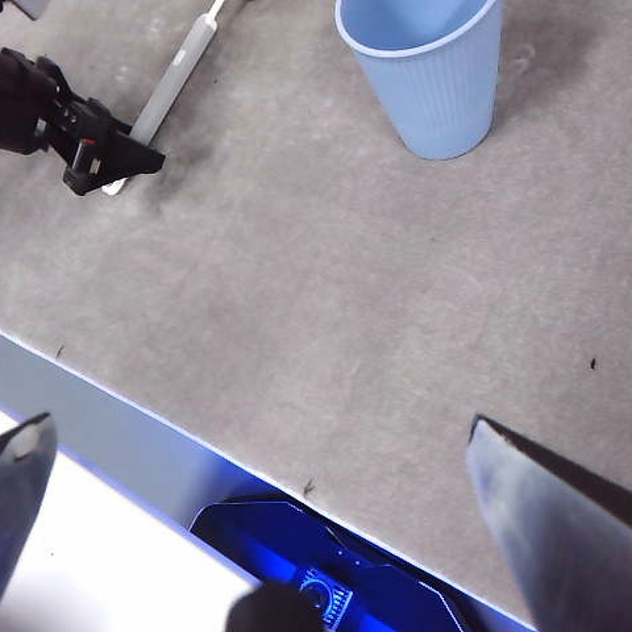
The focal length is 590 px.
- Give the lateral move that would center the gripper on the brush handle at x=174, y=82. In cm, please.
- left 7.4 cm
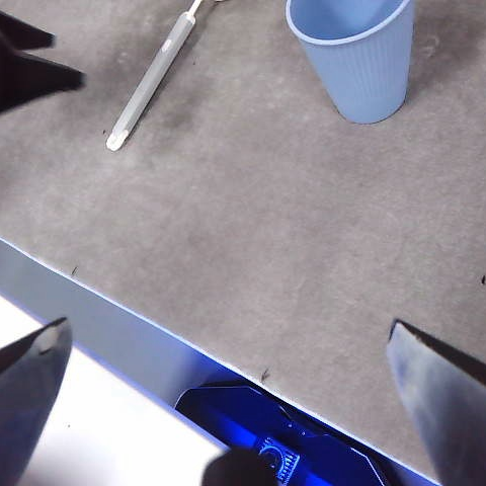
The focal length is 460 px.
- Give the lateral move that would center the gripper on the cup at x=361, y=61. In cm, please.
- right 8.4 cm
